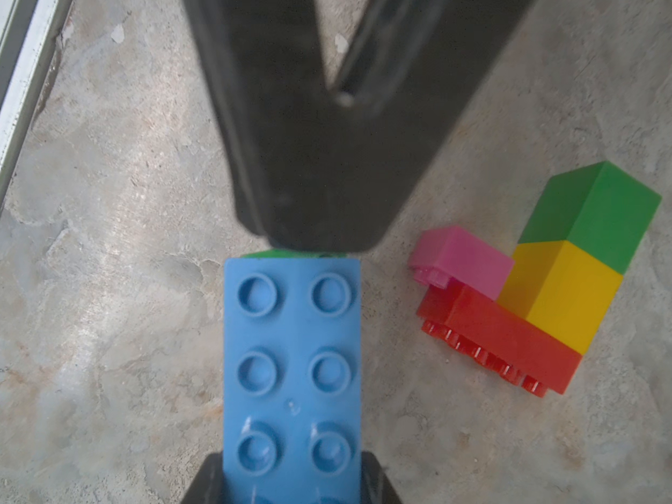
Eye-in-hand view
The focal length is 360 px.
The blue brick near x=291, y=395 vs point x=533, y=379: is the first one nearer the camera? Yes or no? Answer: yes
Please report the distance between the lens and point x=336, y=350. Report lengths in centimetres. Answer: Depth: 8.5 centimetres.
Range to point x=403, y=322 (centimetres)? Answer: 19.9 centimetres or so.
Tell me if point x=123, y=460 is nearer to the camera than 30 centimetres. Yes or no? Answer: yes
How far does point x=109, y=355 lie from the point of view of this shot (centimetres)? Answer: 16.6 centimetres.
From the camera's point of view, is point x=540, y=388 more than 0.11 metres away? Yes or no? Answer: yes
